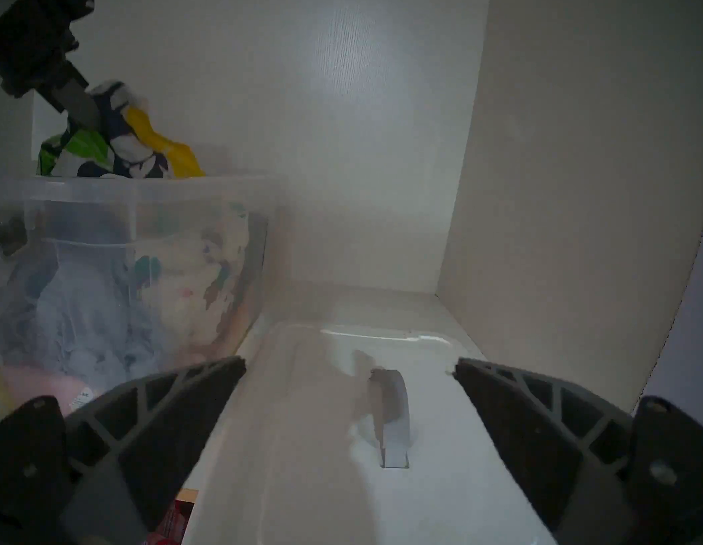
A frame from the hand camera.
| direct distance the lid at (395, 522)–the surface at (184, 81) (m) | 0.767 |
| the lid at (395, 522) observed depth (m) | 0.219 |
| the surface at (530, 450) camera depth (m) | 0.070 |
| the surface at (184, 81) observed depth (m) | 0.590 |
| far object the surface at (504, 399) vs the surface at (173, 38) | surface at (173, 38) |
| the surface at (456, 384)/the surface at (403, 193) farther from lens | surface at (403, 193) |
